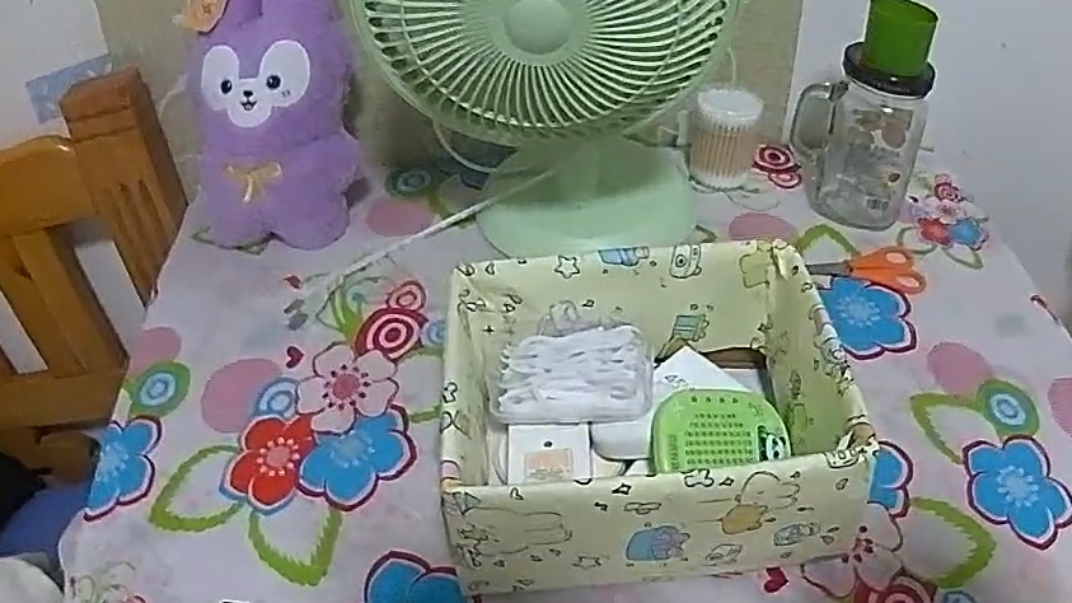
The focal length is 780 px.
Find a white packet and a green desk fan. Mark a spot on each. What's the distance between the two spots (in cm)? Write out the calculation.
White packet: pixel (572, 372), depth ≈ 41.5 cm
Green desk fan: pixel (547, 34), depth ≈ 38.4 cm
Offset in the image plane ≈ 17.9 cm
Depth offset = 41.5 − 38.4 = 3.1 cm
Straight-line distance = √(offset in the image plane² + depth offset²) = √(17.9² + 3.1²) = 18.2 cm
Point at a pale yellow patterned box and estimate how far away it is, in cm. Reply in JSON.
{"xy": [668, 531], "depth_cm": 35.4}
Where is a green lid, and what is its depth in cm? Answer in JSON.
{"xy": [900, 38], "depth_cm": 49.2}
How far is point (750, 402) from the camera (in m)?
0.426
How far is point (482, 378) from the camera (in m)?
0.432
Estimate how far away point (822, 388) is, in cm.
38.9
